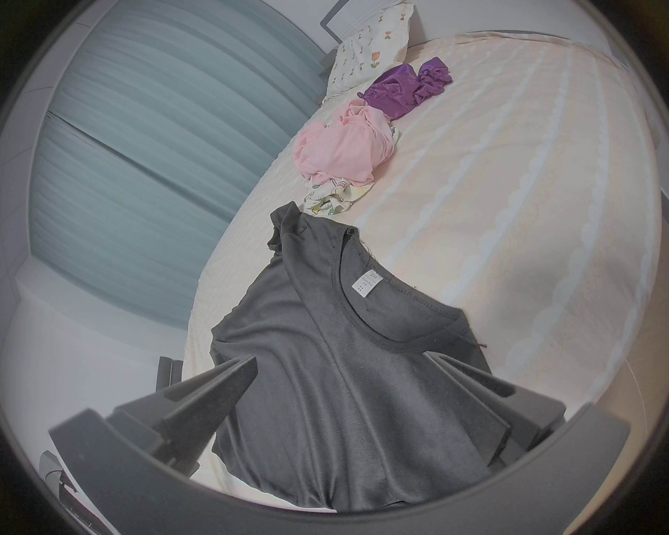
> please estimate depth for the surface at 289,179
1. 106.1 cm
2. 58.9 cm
2.
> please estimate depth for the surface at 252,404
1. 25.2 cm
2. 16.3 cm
1.
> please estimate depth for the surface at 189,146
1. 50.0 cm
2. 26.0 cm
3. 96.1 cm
3.
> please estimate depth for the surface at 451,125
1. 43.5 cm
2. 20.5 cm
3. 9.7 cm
2.
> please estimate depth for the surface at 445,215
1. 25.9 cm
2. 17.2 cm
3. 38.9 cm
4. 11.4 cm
2.
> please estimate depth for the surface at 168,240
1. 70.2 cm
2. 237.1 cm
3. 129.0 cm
3.
